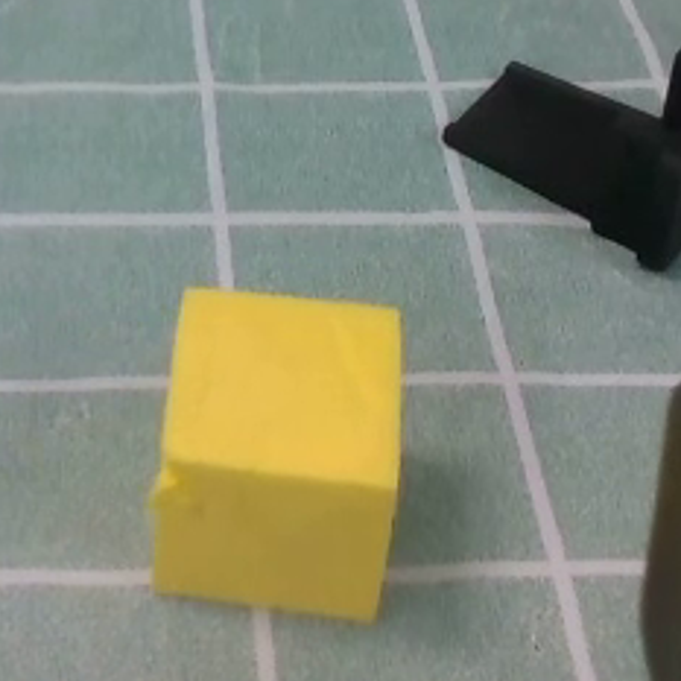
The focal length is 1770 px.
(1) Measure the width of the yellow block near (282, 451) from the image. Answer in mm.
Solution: ~35 mm.
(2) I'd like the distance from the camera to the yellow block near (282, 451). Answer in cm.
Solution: ~25.5 cm.
